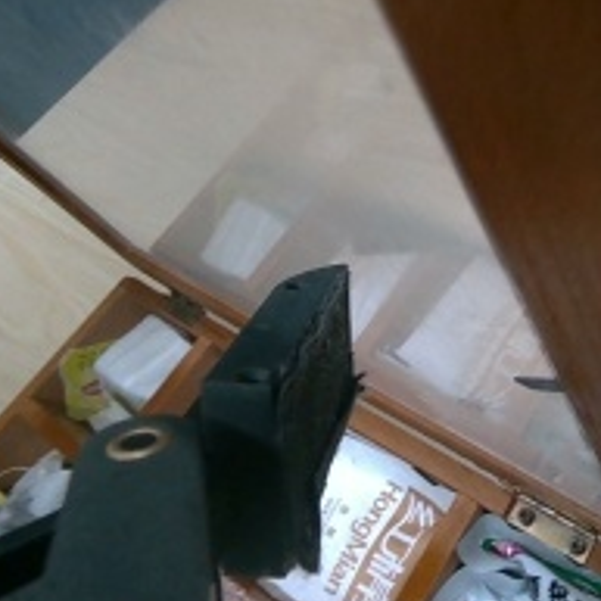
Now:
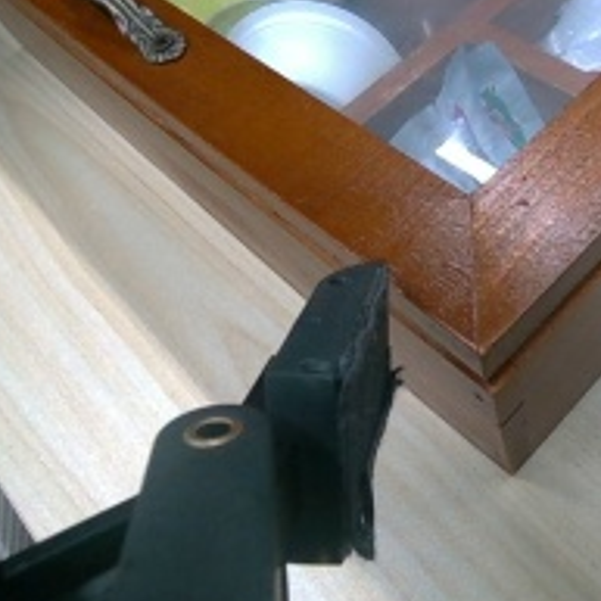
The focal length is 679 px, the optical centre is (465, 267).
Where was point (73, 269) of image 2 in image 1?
out of view
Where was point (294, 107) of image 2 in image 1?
out of view
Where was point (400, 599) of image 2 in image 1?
out of view
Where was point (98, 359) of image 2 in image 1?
out of view
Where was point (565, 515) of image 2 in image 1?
out of view
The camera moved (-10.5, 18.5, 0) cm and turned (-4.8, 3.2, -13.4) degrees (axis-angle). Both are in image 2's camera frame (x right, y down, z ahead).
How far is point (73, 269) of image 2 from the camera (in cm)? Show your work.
Match in image 1: out of view, so can't triangulate
Estimated depth ~ 20.1 cm
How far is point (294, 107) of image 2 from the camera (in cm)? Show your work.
Match in image 1: out of view, so can't triangulate
Estimated depth ~ 13.5 cm
